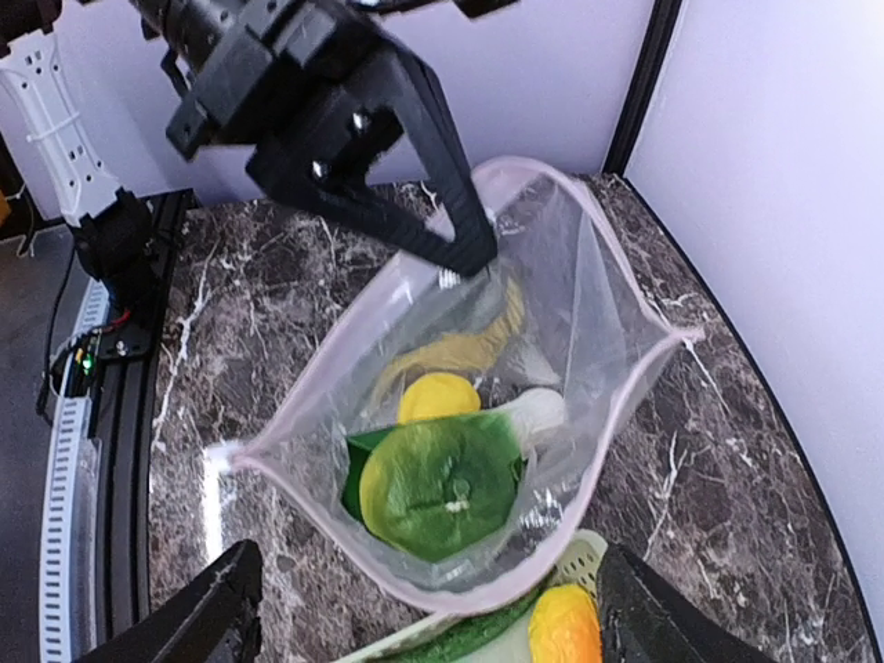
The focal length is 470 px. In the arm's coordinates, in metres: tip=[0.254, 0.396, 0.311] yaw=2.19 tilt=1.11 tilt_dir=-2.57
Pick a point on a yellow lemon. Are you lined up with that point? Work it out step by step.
Yellow lemon: at (562, 629)
Spot straight below the gripper: (399, 627)
Offset right in the image ≈ 0.118 m
Offset up in the image ≈ -0.009 m
Image right, in the arm's axes = (cos(yaw), sin(yaw)) = (cos(2.19), sin(2.19)) = (-0.580, 0.814)
Image up, in the arm's axes = (-sin(yaw), cos(yaw)) = (-0.814, -0.580)
Move = offset right × image right + offset up × image up = 0.118 × (-0.580, 0.814) + (-0.009) × (-0.814, -0.580) = (-0.061, 0.101) m
Goal = tip + move = (0.254, 0.396) + (-0.061, 0.101) = (0.193, 0.497) m
Distance to move = √((-0.061)² + 0.101²) = 0.118 m
Lined up (within 0.02 m)? 0.118 ≥ 0.02, so no
